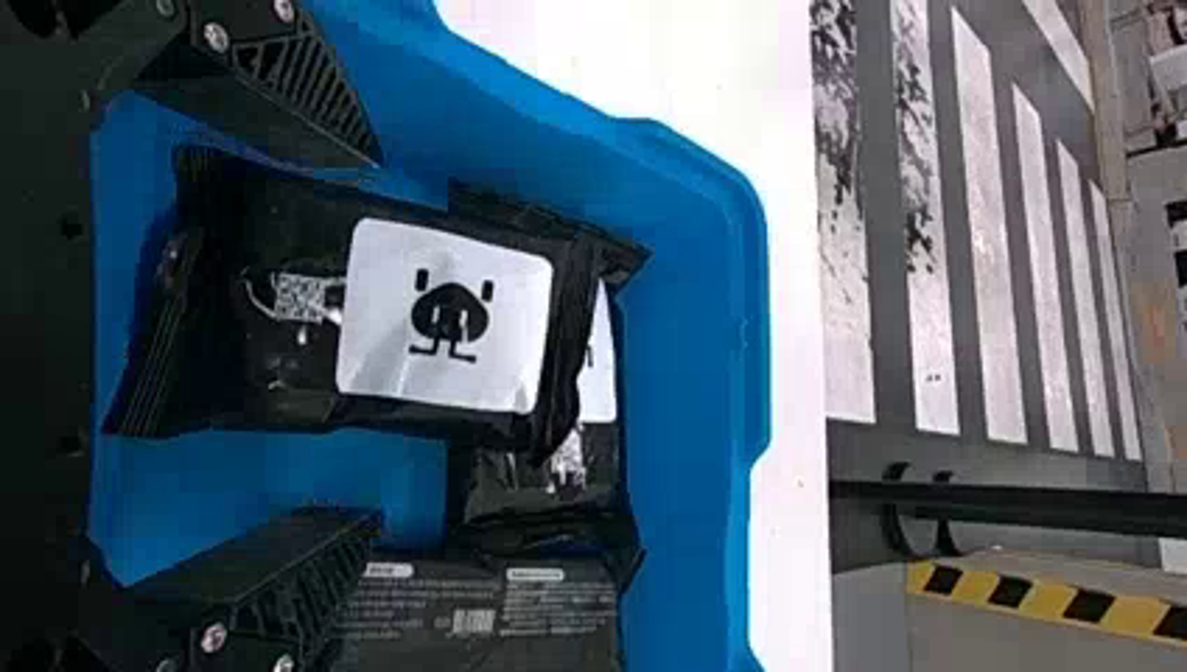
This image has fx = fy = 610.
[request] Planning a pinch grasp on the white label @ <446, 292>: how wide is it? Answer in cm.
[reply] I'd put it at 6.5 cm.
